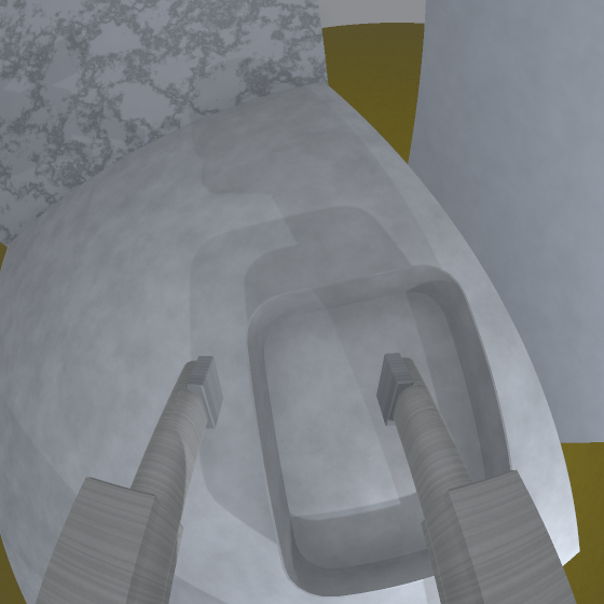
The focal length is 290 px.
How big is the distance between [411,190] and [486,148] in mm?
372

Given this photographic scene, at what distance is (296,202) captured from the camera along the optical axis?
39.2 centimetres

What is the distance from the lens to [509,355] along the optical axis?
26.6 cm

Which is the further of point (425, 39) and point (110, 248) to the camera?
point (425, 39)

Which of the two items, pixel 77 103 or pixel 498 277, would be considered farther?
pixel 498 277

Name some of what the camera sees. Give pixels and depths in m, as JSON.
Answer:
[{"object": "bin", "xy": [341, 431], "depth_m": 0.264}]

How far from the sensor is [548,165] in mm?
362

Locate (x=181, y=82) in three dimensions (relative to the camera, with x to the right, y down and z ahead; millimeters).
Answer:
(-260, -474, 451)

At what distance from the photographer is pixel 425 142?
0.749m

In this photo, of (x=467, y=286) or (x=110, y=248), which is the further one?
(x=110, y=248)

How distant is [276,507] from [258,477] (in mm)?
59

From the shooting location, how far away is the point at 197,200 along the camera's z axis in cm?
42.7

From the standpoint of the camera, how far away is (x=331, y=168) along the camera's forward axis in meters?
0.411

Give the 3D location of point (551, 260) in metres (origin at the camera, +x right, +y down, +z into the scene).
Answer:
(0.540, -0.090, 0.448)

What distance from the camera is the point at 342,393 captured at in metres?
0.280

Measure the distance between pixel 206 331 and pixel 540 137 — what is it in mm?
673

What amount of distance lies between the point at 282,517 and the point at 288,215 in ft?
1.187

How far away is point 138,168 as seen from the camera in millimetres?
510
